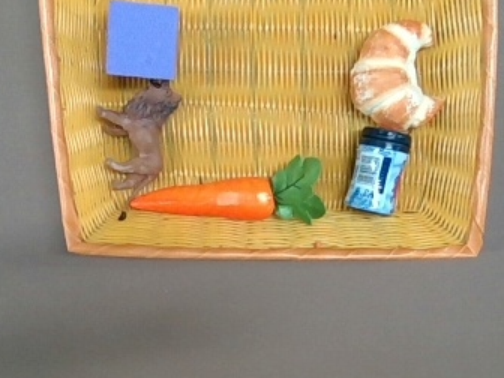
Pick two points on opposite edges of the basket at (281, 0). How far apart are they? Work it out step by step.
Actual size: about 39.2 cm
Opposite edges: (48, 91), (494, 91)
Apparent size = 494 - 48 = 446 px
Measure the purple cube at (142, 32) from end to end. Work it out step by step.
Actual size: about 6.0 cm
Opposite edges: (140, 77), (144, 3)
Apparent size = sqrt((144 - 140)^2 + (77 - 3)^2) = 74 px
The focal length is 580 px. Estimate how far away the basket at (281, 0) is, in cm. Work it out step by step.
Depth = focal length * actual size / apparent size = 580 * 39.2 / 446 = 51.0 cm
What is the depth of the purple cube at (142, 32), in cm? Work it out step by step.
Depth = focal length * actual size / apparent size = 580 * 6.0 / 74 = 47.0 cm
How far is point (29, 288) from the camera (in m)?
0.605
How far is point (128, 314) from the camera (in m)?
0.611
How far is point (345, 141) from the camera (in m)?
0.579
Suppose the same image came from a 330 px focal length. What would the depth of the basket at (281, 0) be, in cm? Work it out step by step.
Depth = focal length * actual size / apparent size = 330 * 39.2 / 446 = 29.0 cm
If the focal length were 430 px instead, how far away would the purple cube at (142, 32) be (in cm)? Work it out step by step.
Depth = focal length * actual size / apparent size = 430 * 6.0 / 74 = 34.9 cm
